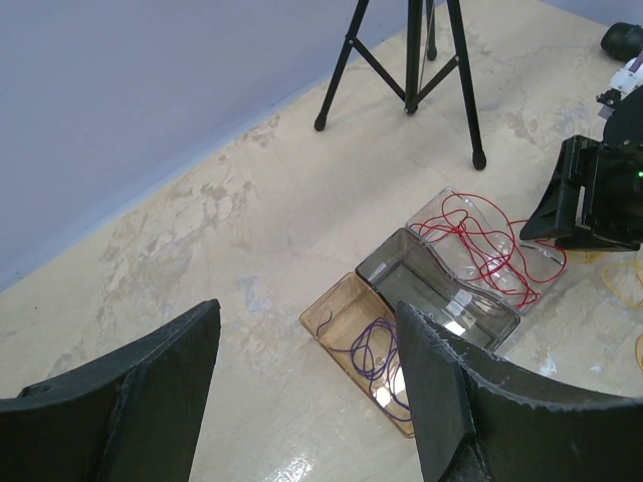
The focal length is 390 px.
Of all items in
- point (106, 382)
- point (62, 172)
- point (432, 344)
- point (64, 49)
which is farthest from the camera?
point (62, 172)

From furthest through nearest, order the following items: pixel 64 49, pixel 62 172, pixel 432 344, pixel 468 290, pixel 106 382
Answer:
pixel 62 172 > pixel 64 49 > pixel 468 290 > pixel 432 344 > pixel 106 382

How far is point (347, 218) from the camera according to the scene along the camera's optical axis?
1.809 feet

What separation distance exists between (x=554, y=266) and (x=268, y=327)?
1.170ft

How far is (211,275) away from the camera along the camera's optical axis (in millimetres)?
537

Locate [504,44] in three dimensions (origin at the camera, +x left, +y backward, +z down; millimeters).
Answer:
(-315, -689, -355)

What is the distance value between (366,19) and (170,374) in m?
0.778

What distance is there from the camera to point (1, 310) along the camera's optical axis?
0.561 meters

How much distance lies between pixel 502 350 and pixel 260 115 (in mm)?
531

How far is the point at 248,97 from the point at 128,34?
0.686 feet

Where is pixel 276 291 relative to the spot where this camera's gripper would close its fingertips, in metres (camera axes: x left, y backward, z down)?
(0.058, -0.362, 0.037)

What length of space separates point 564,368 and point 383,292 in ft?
0.690

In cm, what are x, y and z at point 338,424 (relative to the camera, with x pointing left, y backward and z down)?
(-1.1, -42.0, 19.4)

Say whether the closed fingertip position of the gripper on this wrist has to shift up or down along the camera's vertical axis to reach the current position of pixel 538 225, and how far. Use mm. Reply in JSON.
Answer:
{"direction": "up", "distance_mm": 45}

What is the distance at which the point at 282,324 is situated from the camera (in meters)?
0.486

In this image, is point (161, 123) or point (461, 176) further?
point (161, 123)

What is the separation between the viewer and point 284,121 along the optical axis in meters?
0.673

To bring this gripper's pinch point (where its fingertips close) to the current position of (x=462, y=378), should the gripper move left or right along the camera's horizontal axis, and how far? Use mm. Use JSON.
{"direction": "right", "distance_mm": 36}

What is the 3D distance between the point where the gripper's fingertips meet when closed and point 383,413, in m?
0.320

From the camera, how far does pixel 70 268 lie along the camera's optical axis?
1.906 feet

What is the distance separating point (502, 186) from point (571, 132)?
0.146 metres

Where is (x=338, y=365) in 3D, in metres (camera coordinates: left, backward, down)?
(-0.012, -0.451, 0.139)

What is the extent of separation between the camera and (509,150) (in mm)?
570

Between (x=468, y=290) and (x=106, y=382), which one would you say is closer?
(x=106, y=382)

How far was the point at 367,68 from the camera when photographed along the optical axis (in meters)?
0.710

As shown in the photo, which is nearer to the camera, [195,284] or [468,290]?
[468,290]

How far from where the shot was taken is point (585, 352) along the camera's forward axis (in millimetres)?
419
